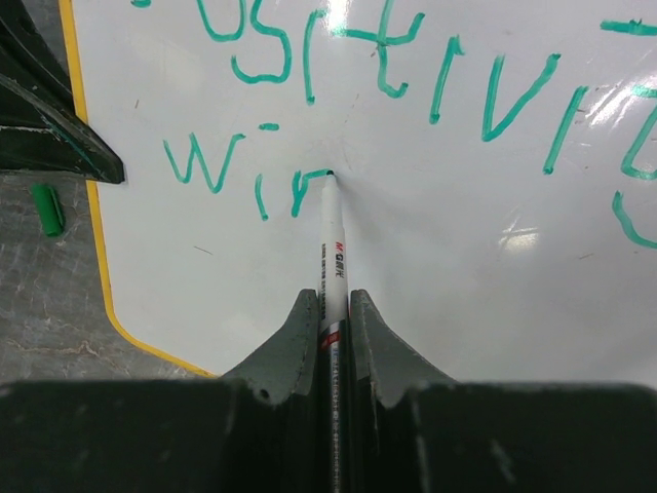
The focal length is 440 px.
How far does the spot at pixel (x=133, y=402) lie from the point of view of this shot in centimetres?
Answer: About 3.4 centimeters.
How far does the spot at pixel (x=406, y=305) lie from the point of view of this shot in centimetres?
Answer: About 20.9 centimeters.
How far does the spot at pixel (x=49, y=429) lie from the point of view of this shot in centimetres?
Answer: About 3.3 centimeters.
